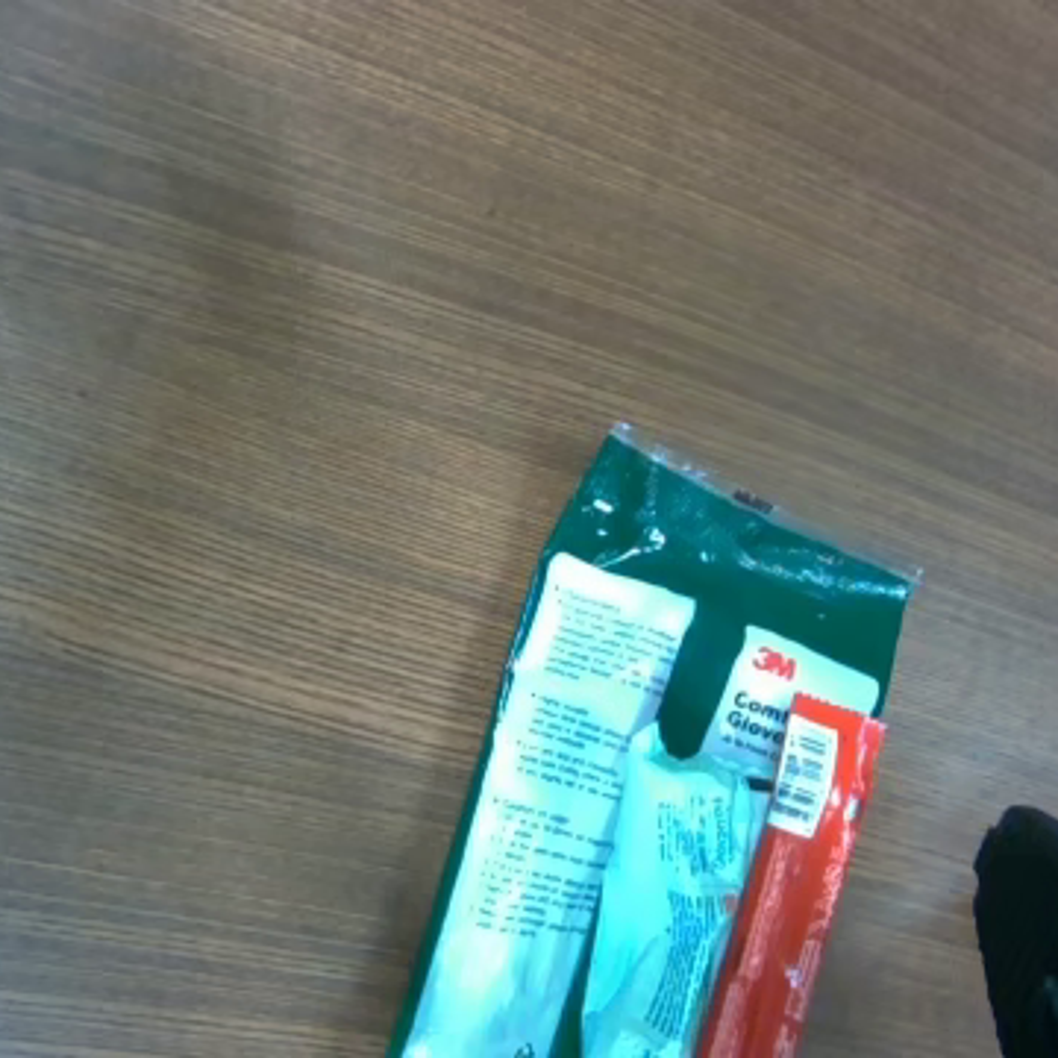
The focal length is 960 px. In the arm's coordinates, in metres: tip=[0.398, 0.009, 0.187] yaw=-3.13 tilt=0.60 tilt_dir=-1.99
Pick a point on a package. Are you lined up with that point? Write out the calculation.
Package: pixel (703, 615)
Going straight down, the gripper lands at: (297, 693)
Gap right in the picture ≈ 0.130 m
Gap up in the picture ≈ 0.024 m
Picture right, in the arm's axes = (cos(yaw), sin(yaw)) = (cos(-3.13), sin(-3.13)) = (-1.000, -0.012)
Picture up, in the arm's axes = (-sin(yaw), cos(yaw)) = (0.012, -1.000)
Move = gap right * picture right + gap up * picture up = 0.130 * (-1.000, -0.012) + 0.024 * (0.012, -1.000) = (-0.130, -0.026) m
Target = tip + move = (0.398, 0.009) + (-0.130, -0.026) = (0.268, -0.017) m
Distance to move = sqrt((-0.130)^2 + (-0.026)^2) = 0.133 m
Lined up (within 0.02 m)? 0.133 >= 0.02, so no
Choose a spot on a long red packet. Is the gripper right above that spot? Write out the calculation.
Long red packet: pixel (836, 736)
Going straight down, the gripper lands at: (297, 693)
Gap right in the picture ≈ 0.179 m
Gap up in the picture ≈ -0.016 m
Picture right, in the arm's axes = (cos(yaw), sin(yaw)) = (cos(-3.13), sin(-3.13)) = (-1.000, -0.012)
Picture up, in the arm's axes = (-sin(yaw), cos(yaw)) = (0.012, -1.000)
Move = gap right * picture right + gap up * picture up = 0.179 * (-1.000, -0.012) + (-0.016) * (0.012, -1.000) = (-0.179, 0.014) m
Target = tip + move = (0.398, 0.009) + (-0.179, 0.014) = (0.219, 0.023) m
Distance to move = sqrt((-0.179)^2 + 0.014^2) = 0.180 m
Lined up (within 0.02 m)? 0.180 >= 0.02, so no
